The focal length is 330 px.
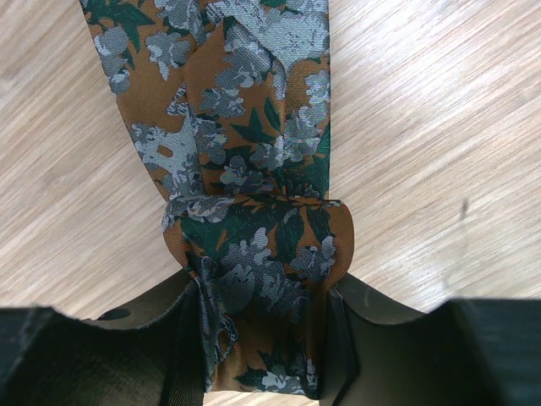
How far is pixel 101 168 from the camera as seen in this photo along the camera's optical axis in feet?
0.43

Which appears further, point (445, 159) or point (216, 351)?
point (445, 159)

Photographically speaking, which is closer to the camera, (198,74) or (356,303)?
(356,303)

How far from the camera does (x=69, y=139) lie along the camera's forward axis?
0.13 m

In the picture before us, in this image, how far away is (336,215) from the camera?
0.10m

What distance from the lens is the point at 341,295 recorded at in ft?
0.28

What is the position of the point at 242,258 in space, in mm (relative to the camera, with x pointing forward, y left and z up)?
(97, 8, -16)

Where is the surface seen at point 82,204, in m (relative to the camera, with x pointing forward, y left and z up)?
(0.139, 0.080, 0.000)

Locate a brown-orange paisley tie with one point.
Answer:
(254,245)

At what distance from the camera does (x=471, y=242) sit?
15.5 cm

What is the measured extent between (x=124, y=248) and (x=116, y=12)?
9.5 centimetres

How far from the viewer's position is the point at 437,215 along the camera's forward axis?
147 mm

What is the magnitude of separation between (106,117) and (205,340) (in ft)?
0.29

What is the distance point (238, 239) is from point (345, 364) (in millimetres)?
46

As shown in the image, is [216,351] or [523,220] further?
[523,220]

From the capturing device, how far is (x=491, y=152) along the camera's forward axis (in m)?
0.13

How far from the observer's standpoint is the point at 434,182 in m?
0.14

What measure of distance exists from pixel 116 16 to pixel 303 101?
0.06 m
